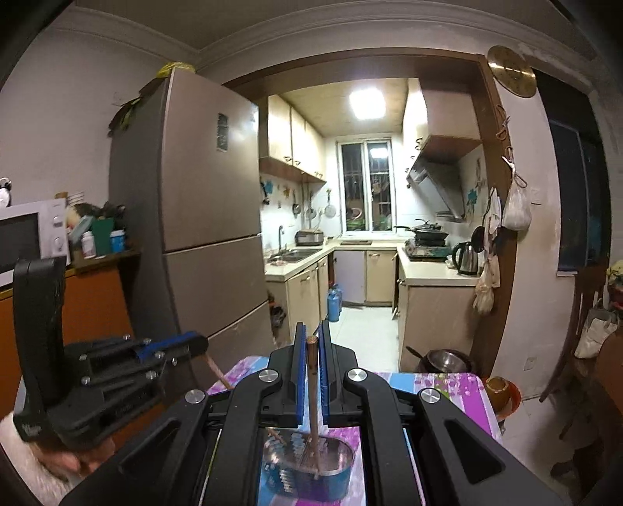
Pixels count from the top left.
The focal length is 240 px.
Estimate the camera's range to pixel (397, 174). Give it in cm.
Roughly 299.4 cm from the viewpoint.
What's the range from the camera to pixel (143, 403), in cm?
That's 9.2 cm.
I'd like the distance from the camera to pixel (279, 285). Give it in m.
Depth: 1.656 m.
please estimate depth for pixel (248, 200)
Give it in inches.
Looks like 41.6 in.
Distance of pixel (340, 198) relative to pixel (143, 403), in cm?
Approximately 340.6 cm.
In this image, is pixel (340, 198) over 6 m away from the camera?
No.
